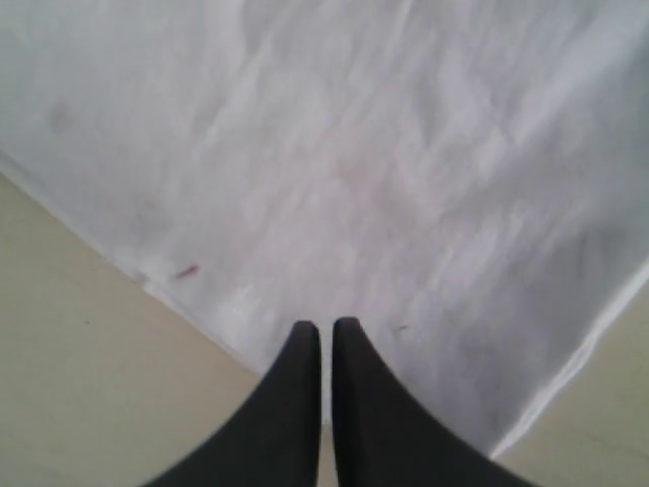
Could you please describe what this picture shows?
A wrinkled white cloth with a few small marks lies on a beige surface, with two dark gripper fingers at the bottom of the view.
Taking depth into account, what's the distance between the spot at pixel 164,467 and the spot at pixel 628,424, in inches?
Approximately 6.0 inches
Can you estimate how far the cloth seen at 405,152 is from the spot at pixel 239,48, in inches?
Approximately 2.6 inches
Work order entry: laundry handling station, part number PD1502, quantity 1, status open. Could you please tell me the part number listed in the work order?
The part number listed is PD1502.
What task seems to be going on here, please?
Possibly handling or folding fabric
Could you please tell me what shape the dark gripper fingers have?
They are tapered, narrowing toward their tips.
